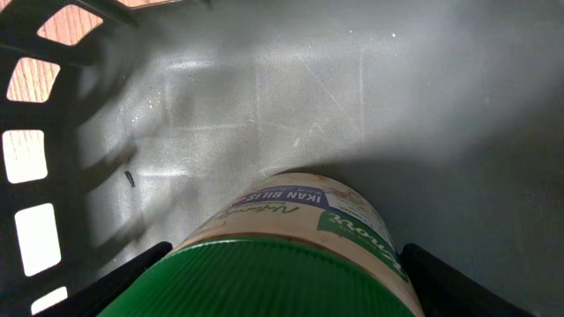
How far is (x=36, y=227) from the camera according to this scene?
0.106m

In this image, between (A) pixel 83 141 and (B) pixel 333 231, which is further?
(A) pixel 83 141

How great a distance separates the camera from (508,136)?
0.095 m

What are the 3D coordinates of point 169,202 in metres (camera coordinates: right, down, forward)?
(-0.049, 0.019, 0.123)

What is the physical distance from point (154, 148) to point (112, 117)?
0.071ft

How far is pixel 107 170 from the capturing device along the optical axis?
0.123 m

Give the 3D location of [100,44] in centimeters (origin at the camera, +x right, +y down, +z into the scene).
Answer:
(-6.8, -4.3, 10.6)

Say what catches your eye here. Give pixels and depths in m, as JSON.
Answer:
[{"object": "lid", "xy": [256, 282], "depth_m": 0.057}, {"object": "green-lidded jar", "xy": [300, 207], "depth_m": 0.082}]

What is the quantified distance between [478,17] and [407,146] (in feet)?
0.153

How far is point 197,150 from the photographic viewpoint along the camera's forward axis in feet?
0.384

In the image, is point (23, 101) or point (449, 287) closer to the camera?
point (449, 287)

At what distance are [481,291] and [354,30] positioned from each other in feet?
0.278

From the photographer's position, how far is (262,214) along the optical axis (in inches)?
3.07

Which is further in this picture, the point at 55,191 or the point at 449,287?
the point at 55,191

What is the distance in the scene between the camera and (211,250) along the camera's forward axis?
0.217 ft

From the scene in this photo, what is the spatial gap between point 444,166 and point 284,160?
0.058m

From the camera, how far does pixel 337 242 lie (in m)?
0.070

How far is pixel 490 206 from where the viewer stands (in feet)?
0.326
